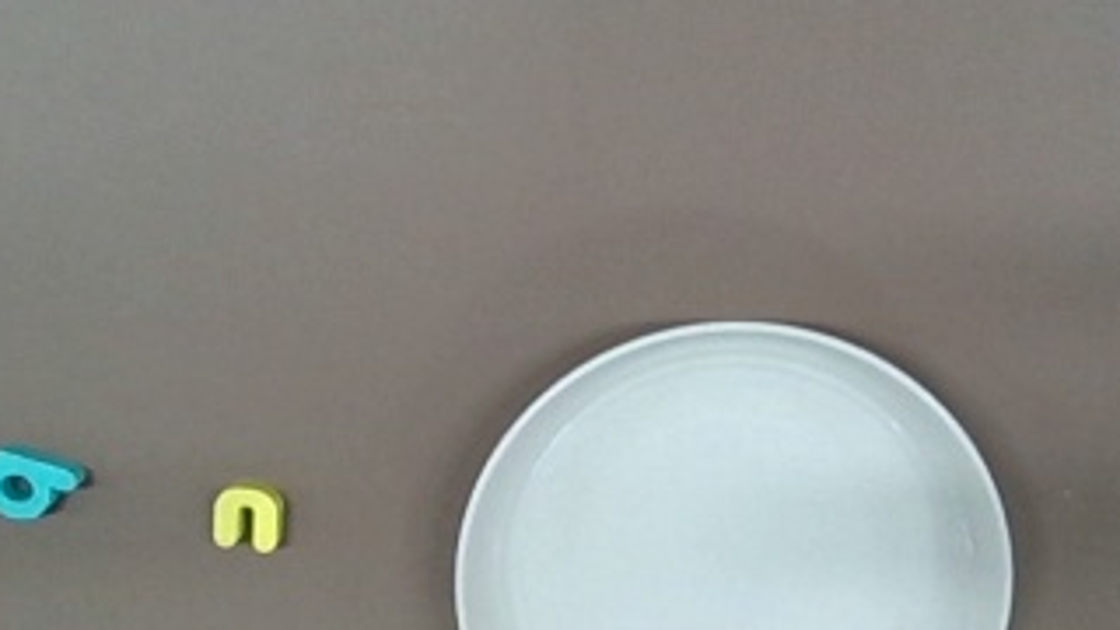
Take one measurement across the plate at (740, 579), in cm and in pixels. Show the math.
Real span: about 19.6 cm
Edge pixels: (456, 579), (1009, 579)
Span in pixels = 1009 - 456 = 553 px
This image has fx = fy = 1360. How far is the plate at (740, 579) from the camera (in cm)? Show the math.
Depth = focal length * real span / span in pixels = 1360 * 19.6 / 553 = 48.2 cm
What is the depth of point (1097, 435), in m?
0.493
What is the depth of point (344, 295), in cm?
47.7
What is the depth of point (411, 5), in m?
0.452
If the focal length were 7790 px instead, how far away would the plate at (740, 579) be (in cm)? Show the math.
Depth = focal length * real span / span in pixels = 7790 * 19.6 / 553 = 276.1 cm
